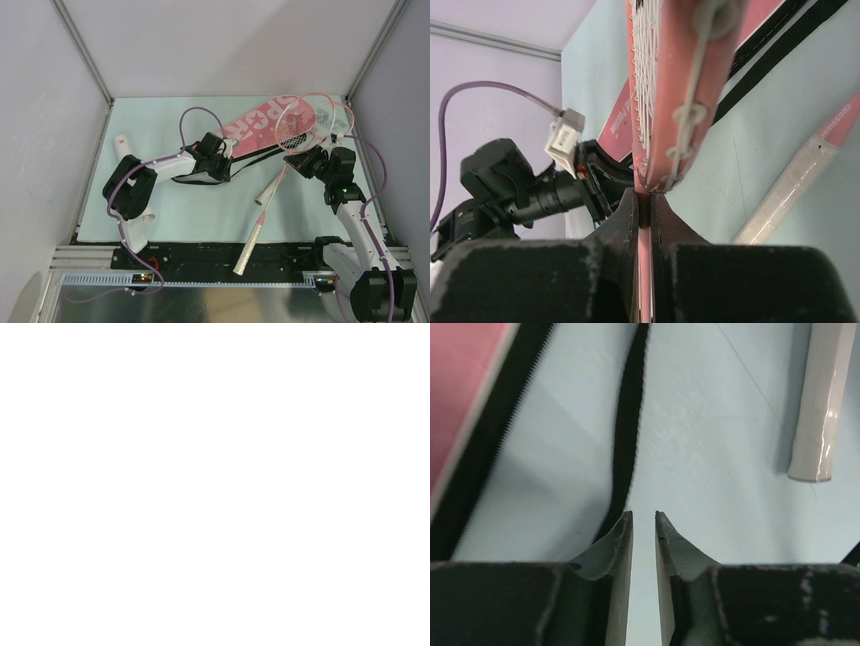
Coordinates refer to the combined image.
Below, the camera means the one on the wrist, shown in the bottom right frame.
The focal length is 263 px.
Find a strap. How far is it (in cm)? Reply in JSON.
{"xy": [625, 444], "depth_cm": 16.4}
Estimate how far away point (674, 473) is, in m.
0.18
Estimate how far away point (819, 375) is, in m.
0.18
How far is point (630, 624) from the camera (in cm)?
20.5
